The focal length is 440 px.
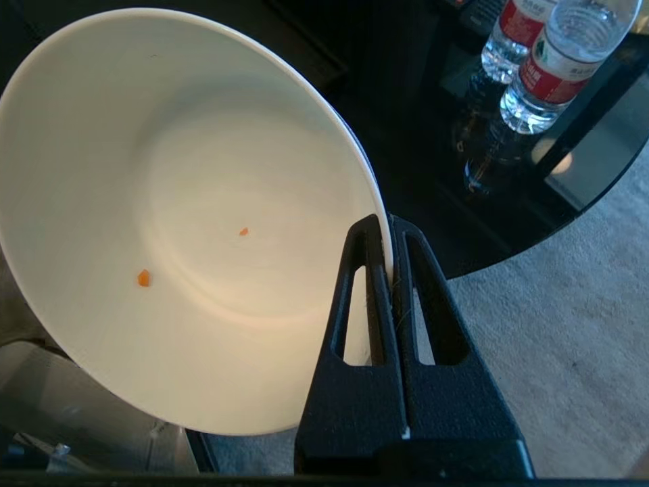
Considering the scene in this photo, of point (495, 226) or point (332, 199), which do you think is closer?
point (332, 199)

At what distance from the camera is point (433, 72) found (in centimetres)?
50.9

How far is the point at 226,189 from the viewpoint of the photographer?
0.545 feet

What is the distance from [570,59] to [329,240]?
13.36 inches

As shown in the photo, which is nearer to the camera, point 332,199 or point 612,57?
point 332,199

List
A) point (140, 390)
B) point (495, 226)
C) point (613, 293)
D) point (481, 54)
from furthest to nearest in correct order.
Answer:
point (613, 293), point (481, 54), point (495, 226), point (140, 390)

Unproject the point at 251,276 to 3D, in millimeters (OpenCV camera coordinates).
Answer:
(-29, 13, 174)

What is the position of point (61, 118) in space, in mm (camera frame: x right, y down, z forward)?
(-79, -37, 134)

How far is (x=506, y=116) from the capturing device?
18.65 inches

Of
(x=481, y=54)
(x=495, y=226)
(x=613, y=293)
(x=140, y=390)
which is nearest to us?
(x=140, y=390)

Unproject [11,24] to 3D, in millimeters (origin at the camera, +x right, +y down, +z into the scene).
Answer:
(-358, -251, 517)

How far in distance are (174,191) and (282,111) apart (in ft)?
0.182

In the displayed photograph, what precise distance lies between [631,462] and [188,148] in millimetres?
958

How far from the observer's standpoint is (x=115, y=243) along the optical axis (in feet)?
0.539

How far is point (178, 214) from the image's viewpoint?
173mm

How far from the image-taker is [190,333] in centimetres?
16.7

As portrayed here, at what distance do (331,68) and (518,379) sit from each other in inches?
26.09

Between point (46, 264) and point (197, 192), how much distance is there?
0.179ft

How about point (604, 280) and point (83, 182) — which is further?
point (604, 280)

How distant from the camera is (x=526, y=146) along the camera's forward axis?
0.468 meters

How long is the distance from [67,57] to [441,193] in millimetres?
383

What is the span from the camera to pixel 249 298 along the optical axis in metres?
0.176

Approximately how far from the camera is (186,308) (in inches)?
6.79
